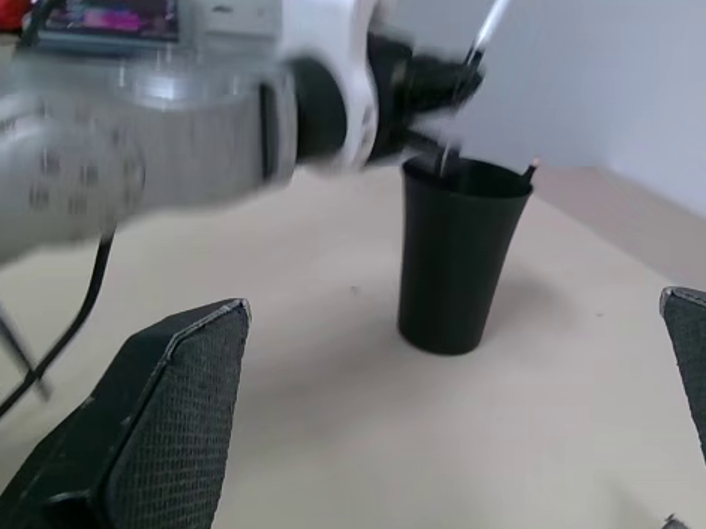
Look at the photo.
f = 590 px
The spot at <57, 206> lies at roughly 20.5 cm from the camera.
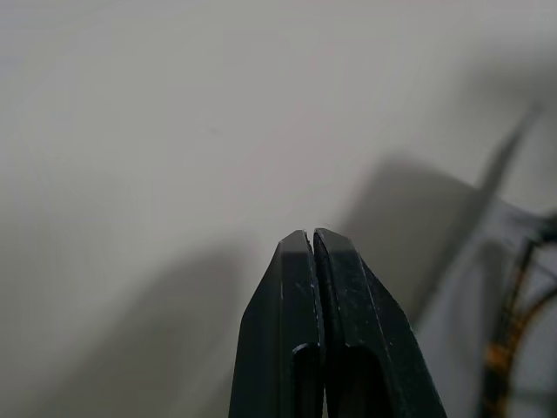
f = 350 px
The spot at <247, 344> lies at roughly 6.1 cm from the camera.
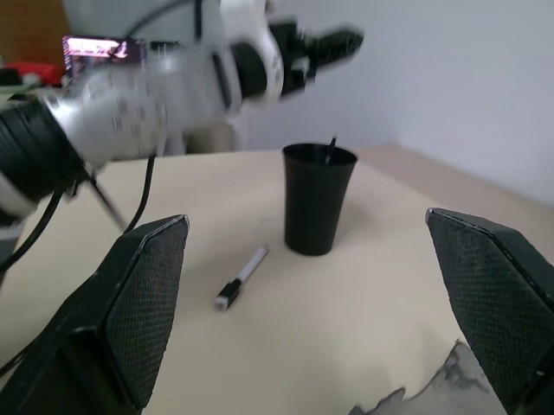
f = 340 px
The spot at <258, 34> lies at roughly 24.2 cm from the camera.
